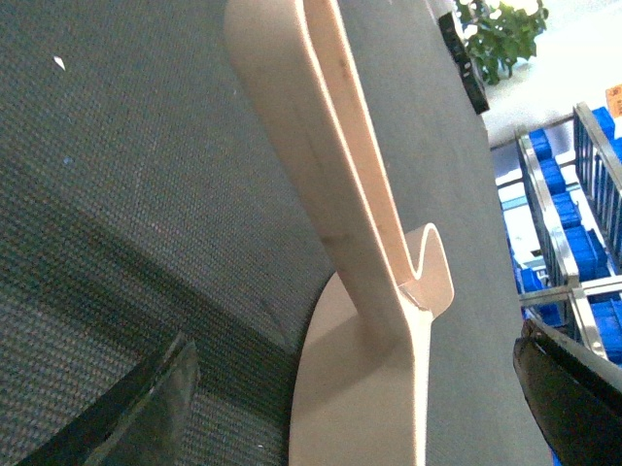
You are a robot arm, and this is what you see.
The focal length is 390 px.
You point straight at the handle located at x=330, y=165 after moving 0.2in left and 1.6in up.
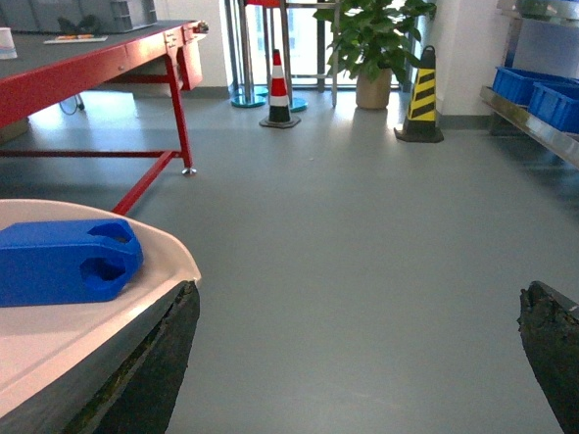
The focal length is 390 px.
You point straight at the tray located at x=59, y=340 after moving 6.6in left and 4.6in down.
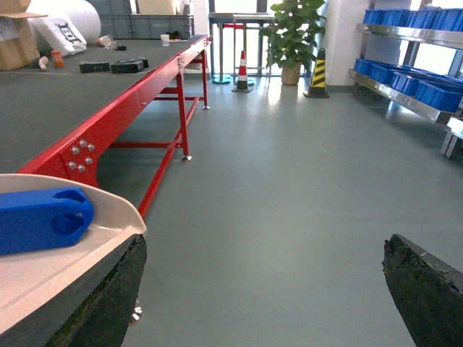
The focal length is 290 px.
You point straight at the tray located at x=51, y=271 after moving 6.5in left and 4.6in down.
